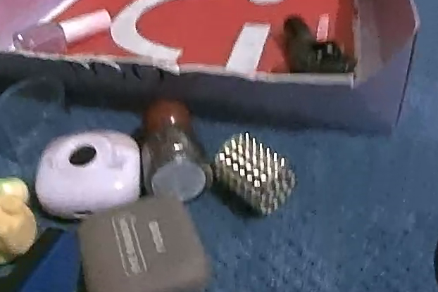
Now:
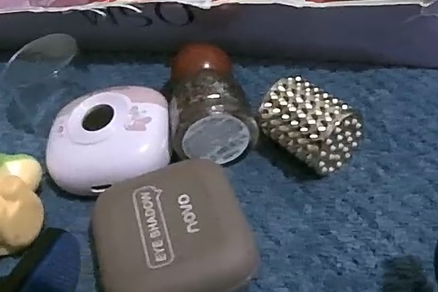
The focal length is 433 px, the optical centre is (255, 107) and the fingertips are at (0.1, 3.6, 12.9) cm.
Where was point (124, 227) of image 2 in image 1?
[105, 244]
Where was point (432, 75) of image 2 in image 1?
[359, 139]
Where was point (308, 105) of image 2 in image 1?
[254, 158]
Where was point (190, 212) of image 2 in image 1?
[159, 236]
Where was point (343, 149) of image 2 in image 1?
[280, 195]
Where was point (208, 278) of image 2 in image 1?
[172, 288]
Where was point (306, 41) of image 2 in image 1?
[255, 105]
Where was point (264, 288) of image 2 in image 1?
out of view
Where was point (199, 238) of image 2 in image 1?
[166, 256]
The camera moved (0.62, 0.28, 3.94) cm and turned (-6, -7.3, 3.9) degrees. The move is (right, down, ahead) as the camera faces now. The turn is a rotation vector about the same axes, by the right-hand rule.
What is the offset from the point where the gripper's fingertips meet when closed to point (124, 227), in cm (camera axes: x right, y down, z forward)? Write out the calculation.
Match in image 1: (105, 244)
Lens distortion: too large to triangulate
Depth ≈ 12.4 cm
Right of the camera ≈ -4.0 cm
Down from the camera ≈ 3.7 cm
Offset = (right, down, depth) - fingertips = (-4.0, 3.7, 12.4) - (0.1, 3.6, 12.9) = (-4.1, 0.1, -0.5) cm
Between the fingers? maybe
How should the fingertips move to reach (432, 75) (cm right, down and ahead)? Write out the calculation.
Match in image 1: (359, 139)
Lens distortion: too large to triangulate
Depth ≈ 18.3 cm
Right of the camera ≈ 8.0 cm
Down from the camera ≈ -1.4 cm
Offset = (right, down, depth) - fingertips = (8.0, -1.4, 18.3) - (0.1, 3.6, 12.9) = (7.9, -5.0, 5.4) cm
Between the fingers? no
